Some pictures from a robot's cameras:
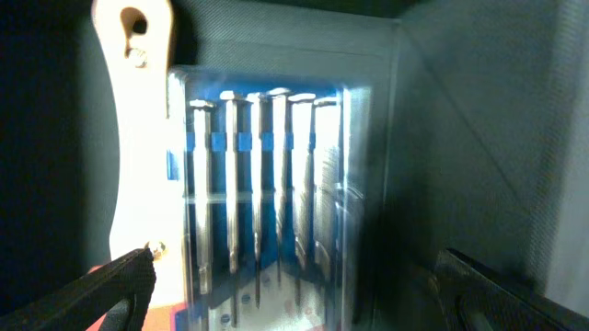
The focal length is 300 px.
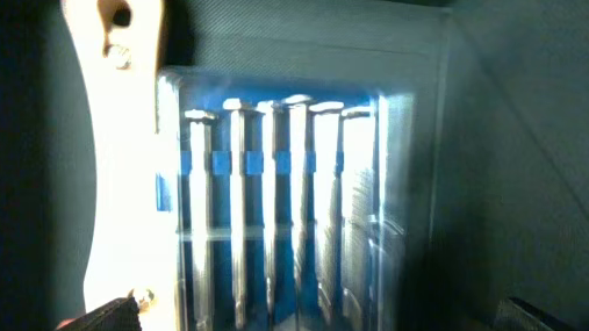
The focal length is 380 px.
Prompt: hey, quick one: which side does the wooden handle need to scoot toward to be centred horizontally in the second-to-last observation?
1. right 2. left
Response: 1.

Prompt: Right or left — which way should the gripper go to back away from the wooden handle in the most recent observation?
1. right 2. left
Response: 1.

